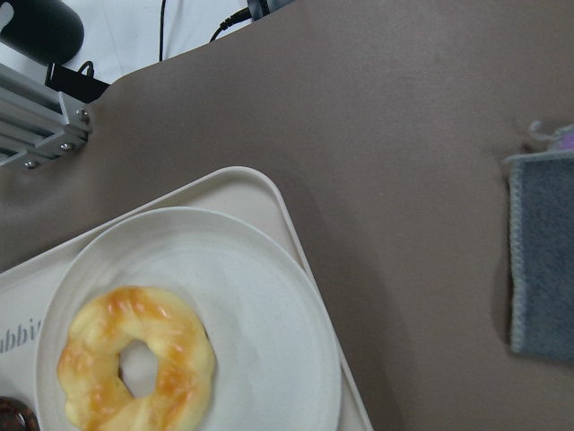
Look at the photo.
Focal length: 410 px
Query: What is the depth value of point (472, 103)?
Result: approximately 0.25 m
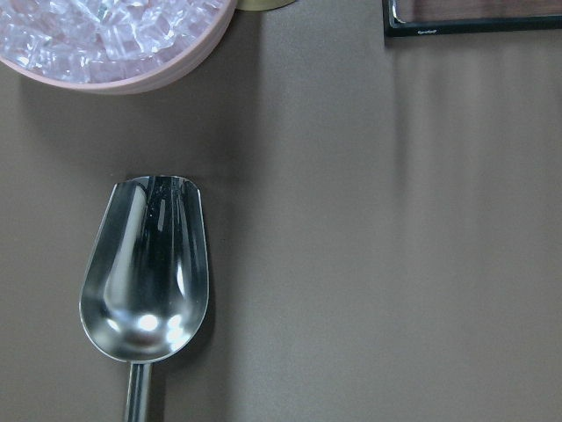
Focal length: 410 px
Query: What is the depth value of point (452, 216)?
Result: approximately 0.35 m
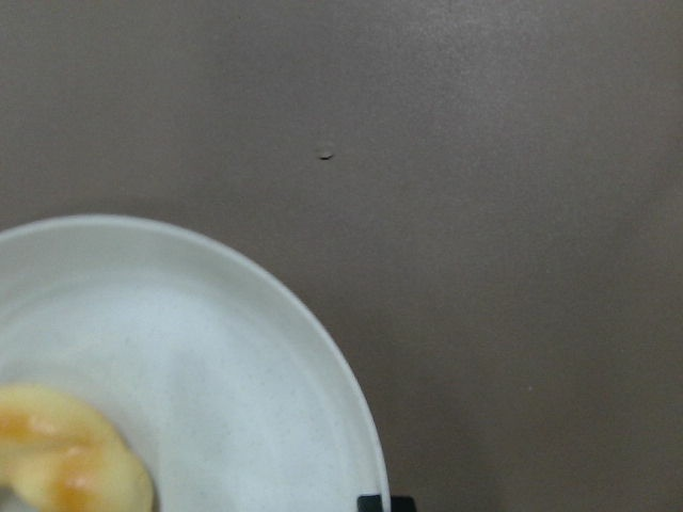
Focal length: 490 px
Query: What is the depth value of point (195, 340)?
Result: approximately 0.17 m
